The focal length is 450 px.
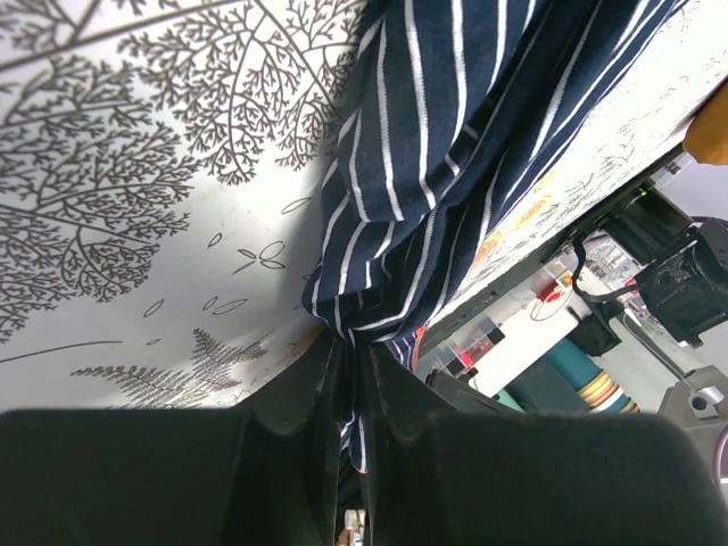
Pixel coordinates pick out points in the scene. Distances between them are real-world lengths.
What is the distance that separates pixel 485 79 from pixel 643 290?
0.446 m

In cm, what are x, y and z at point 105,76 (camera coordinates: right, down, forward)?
(-3.0, -2.4, 5.3)

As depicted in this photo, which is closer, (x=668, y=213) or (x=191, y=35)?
(x=191, y=35)

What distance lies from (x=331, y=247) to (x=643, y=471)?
0.262 feet

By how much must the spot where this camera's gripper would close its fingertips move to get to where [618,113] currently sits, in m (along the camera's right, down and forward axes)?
(0.124, -0.094, 0.056)

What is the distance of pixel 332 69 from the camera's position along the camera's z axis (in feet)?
0.244

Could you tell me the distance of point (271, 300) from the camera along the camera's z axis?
0.131m

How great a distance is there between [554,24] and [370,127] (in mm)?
38

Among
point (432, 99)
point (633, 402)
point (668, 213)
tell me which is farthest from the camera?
point (633, 402)

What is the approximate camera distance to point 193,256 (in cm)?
9.1

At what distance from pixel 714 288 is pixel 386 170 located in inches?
16.69

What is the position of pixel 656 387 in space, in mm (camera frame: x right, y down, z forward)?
(1796, 655, 2622)

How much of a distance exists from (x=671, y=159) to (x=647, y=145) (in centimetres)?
17.2

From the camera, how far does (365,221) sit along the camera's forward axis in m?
0.095

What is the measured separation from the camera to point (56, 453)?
0.104 feet

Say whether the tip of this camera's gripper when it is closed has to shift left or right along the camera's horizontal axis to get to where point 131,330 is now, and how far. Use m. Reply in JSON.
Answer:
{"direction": "left", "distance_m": 0.048}

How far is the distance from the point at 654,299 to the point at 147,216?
18.88 inches

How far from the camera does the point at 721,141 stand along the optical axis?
12.93 inches

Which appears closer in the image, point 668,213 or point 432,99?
point 432,99

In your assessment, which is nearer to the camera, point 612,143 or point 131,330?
point 131,330

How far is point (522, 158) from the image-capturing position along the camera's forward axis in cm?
9.3

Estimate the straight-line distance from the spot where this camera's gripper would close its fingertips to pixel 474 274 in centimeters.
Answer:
16.7

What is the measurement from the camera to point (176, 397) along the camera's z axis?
0.143 m

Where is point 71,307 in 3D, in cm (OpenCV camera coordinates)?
(-5.1, 0.6, 8.0)

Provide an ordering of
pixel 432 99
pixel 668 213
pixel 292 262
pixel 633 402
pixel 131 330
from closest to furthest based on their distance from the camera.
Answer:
pixel 432 99
pixel 131 330
pixel 292 262
pixel 668 213
pixel 633 402

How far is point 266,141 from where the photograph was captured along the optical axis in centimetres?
7.8

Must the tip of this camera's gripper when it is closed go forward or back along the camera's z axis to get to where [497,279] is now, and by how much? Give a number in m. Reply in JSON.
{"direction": "forward", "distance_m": 0.228}
